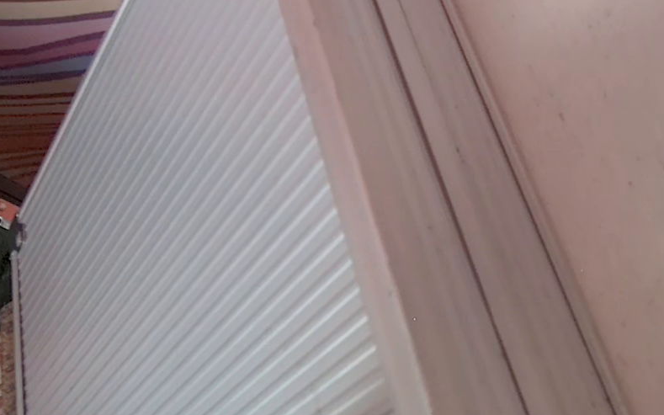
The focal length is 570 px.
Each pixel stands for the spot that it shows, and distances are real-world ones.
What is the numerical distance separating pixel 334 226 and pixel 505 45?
0.087 metres

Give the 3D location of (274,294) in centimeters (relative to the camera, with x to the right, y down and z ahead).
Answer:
(-1.1, 1.7, 12.1)

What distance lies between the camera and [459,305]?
0.102 metres

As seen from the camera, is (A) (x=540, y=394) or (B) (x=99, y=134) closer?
(A) (x=540, y=394)

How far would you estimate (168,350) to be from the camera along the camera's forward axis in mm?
156

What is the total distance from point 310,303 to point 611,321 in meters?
0.072

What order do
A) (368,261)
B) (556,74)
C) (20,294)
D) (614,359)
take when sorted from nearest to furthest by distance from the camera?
(368,261) → (614,359) → (556,74) → (20,294)

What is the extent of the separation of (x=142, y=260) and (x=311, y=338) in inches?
3.12

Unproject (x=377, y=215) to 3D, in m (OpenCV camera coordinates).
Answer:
(0.009, 0.001, 0.102)

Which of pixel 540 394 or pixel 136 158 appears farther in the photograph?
pixel 136 158

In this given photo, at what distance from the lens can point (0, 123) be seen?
524 mm

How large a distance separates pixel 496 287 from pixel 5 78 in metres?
0.470

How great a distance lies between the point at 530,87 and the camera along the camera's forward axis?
0.154 metres

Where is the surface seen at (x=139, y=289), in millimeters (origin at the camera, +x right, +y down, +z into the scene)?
(-51, 22, 174)

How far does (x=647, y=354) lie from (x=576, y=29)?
0.269 ft

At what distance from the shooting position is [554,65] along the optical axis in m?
0.149

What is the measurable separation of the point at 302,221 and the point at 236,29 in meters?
0.053

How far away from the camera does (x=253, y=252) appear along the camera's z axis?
0.129m

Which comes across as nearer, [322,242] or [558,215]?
[322,242]

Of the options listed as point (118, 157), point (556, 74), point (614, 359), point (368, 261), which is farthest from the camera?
point (118, 157)

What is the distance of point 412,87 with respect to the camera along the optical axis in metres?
0.133

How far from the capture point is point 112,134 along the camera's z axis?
203mm

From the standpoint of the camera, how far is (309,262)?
114 millimetres
